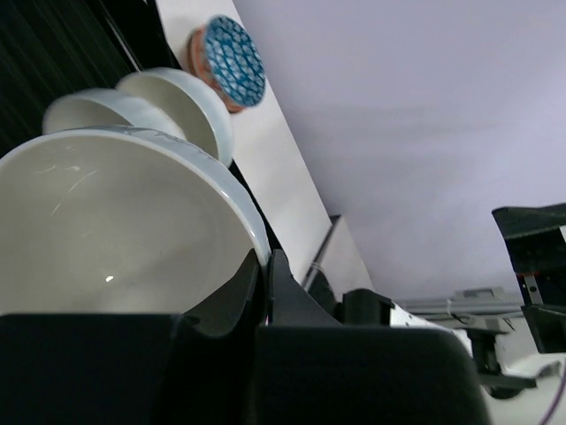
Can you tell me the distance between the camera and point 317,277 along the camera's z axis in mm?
685

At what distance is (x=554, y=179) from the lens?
63.1cm

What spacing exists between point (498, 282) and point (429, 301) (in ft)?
0.55

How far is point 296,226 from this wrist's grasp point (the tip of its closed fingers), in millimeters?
526

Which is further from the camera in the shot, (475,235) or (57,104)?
(475,235)

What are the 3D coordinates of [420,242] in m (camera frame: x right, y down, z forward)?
(0.325, 0.064, 0.808)

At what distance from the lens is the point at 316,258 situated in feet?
2.35

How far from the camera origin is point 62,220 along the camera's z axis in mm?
148

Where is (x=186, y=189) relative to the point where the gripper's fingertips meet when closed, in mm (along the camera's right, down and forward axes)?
(-36, -29, 2)

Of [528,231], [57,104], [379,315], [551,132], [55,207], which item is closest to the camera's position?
[55,207]

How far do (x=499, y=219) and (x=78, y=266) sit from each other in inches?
13.80

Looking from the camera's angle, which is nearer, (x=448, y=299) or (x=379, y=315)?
(x=379, y=315)

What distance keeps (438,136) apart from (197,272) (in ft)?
2.05

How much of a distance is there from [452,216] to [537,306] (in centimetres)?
50.7

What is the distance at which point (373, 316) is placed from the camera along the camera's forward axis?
544 millimetres

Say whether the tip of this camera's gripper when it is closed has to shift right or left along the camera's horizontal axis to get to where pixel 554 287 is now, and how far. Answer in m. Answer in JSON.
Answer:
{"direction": "right", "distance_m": 0.278}

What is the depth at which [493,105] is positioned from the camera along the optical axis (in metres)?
0.60

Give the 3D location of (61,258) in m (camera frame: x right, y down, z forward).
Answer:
(-0.098, 0.020, 0.153)

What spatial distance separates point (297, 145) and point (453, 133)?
31.6 centimetres

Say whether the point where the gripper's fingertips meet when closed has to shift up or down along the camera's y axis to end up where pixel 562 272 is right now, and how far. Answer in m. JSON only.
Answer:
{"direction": "down", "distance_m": 0.039}

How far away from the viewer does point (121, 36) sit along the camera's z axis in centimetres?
34.5

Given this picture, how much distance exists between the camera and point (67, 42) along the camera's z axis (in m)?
0.32

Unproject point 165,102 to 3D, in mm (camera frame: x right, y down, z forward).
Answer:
(-93, -90, 276)

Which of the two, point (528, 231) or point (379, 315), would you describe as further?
point (379, 315)

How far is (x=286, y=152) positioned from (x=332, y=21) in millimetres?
251

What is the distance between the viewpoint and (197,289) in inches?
6.86

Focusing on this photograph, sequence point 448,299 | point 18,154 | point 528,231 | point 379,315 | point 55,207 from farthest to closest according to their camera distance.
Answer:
point 448,299, point 379,315, point 528,231, point 55,207, point 18,154
